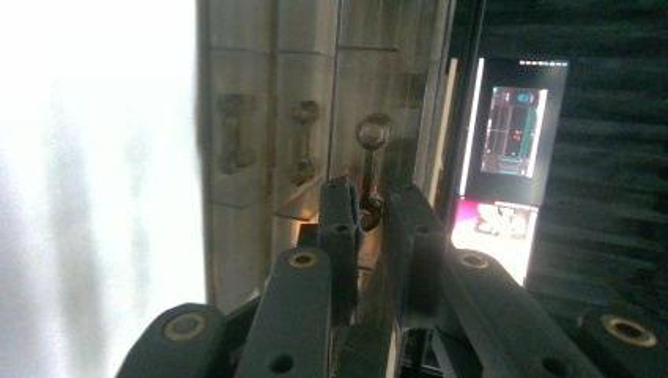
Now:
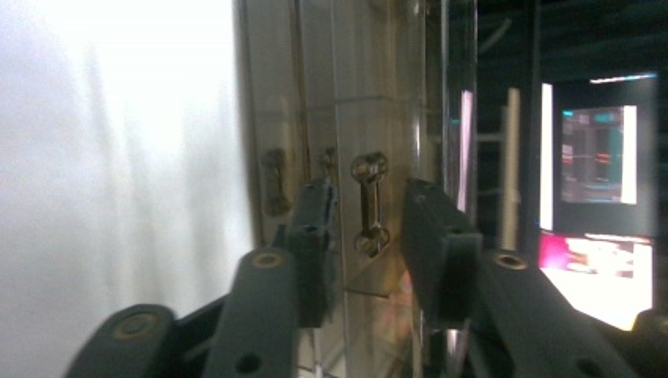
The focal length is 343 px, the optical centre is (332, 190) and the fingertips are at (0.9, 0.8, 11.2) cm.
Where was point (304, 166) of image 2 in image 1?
[269, 116]
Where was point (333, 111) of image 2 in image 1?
[319, 58]
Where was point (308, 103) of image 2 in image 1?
[280, 41]
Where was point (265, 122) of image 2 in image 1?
[223, 58]
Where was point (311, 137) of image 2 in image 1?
[281, 85]
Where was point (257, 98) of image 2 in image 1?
[215, 26]
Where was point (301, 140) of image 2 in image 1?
[267, 86]
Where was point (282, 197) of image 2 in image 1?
[241, 153]
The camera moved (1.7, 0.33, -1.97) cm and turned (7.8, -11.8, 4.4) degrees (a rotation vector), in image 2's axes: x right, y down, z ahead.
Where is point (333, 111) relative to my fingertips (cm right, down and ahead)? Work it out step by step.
In image 1: (319, 58)
Lens distortion: small
With the camera's turn undone = (319, 58) rotated by (-7.8, 11.8, -4.4) degrees = (381, 107)
Parallax in x = 381 - 333 = 48 px
Pixels from centre = 381 - 332 = 49 px
Depth = (focal length · move right - pixels from centre · move ahead) / parallax = (343 · 1.7 - 49 · (-1.97)) / 48 = (583.1 - (-96.53)) / 48 = 679.63 / 48 = 14.2 cm
Right of the camera = (x - centre x) · depth / focal length = (333 - 332) · 14.2 / 343 = 0.0 cm
Down from the camera = (y - centre y) · depth / focal length = (111 - 190) · 14.2 / 343 = -3.3 cm
From the fingertips = (right, down, depth) - fingertips = (0.0, -3.3, 14.2) - (0.9, 0.8, 11.2) = (-0.9, -4.1, 3.0) cm
Is that point where the fingertips would close? no
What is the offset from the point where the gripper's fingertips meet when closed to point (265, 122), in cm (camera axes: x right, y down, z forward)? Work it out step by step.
In image 1: (223, 58)
Lens distortion: small
With the camera's turn undone = (223, 58) rotated by (-7.8, 11.8, -4.4) degrees = (293, 119)
Parallax in x = 293 - 265 = 28 px
Pixels from centre = 293 - 332 = -39 px
Depth = (focal length · move right - pixels from centre · move ahead) / parallax = (343 · 1.7 - (-39) · (-1.97)) / 28 = (583.1 - 76.83) / 28 = 506.27 / 28 = 18.1 cm
Right of the camera = (x - centre x) · depth / focal length = (265 - 332) · 18.1 / 343 = -3.5 cm
Down from the camera = (y - centre y) · depth / focal length = (122 - 190) · 18.1 / 343 = -3.6 cm
From the fingertips = (right, down, depth) - fingertips = (-3.5, -3.6, 18.1) - (0.9, 0.8, 11.2) = (-4.4, -4.4, 6.9) cm
Is that point where the fingertips would close? no
